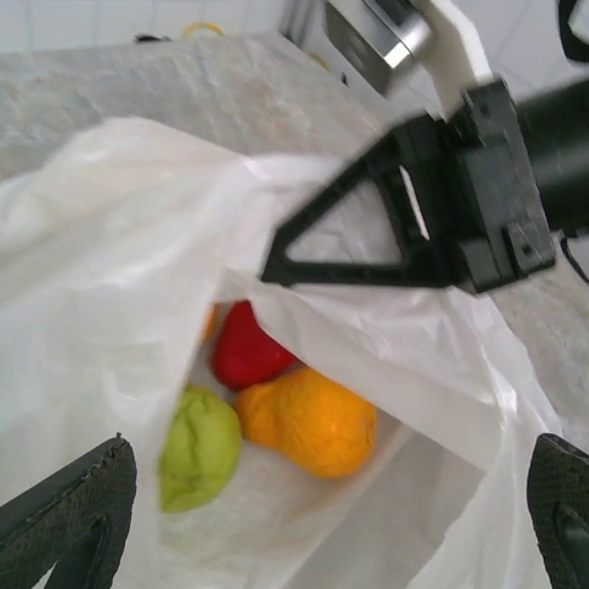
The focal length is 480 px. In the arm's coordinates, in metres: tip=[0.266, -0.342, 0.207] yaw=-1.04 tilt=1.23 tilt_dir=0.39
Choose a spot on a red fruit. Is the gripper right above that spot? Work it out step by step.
Red fruit: at (248, 358)
Where the gripper would land: below the image
Gap right in the image ≈ 0.009 m
Gap up in the image ≈ 0.136 m
Image right, in the arm's axes = (cos(yaw), sin(yaw)) = (cos(-1.04), sin(-1.04)) = (0.506, -0.862)
Image up, in the arm's axes = (-sin(yaw), cos(yaw)) = (0.862, 0.506)
Move = gap right · image right + gap up · image up = 0.009 · (0.506, -0.862) + 0.136 · (0.862, 0.506) = (0.122, 0.061) m
Target = tip + move = (0.266, -0.342) + (0.122, 0.061) = (0.388, -0.281) m
Distance to move = √(0.122² + 0.061²) = 0.136 m
Lined up (within 0.02 m)? 0.136 ≥ 0.02, so no
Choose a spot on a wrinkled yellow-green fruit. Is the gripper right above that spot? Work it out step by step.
Wrinkled yellow-green fruit: at (199, 459)
Where the gripper would land: below the image
Gap right in the image ≈ -0.012 m
Gap up in the image ≈ 0.060 m
Image right, in the arm's axes = (cos(yaw), sin(yaw)) = (cos(-1.04), sin(-1.04)) = (0.506, -0.862)
Image up, in the arm's axes = (-sin(yaw), cos(yaw)) = (0.862, 0.506)
Move = gap right · image right + gap up · image up = -0.012 · (0.506, -0.862) + 0.060 · (0.862, 0.506) = (0.046, 0.041) m
Target = tip + move = (0.266, -0.342) + (0.046, 0.041) = (0.312, -0.301) m
Distance to move = √(0.046² + 0.041²) = 0.062 m
Lined up (within 0.02 m)? 0.062 ≥ 0.02, so no
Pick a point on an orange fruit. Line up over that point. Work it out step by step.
Orange fruit: at (303, 416)
Where the gripper would land: below the image
Gap right in the image ≈ 0.039 m
Gap up in the image ≈ 0.088 m
Image right, in the arm's axes = (cos(yaw), sin(yaw)) = (cos(-1.04), sin(-1.04)) = (0.506, -0.862)
Image up, in the arm's axes = (-sin(yaw), cos(yaw)) = (0.862, 0.506)
Move = gap right · image right + gap up · image up = 0.039 · (0.506, -0.862) + 0.088 · (0.862, 0.506) = (0.096, 0.011) m
Target = tip + move = (0.266, -0.342) + (0.096, 0.011) = (0.362, -0.331) m
Distance to move = √(0.096² + 0.011²) = 0.097 m
Lined up before the move (within 0.02 m)? 0.097 ≥ 0.02, so no
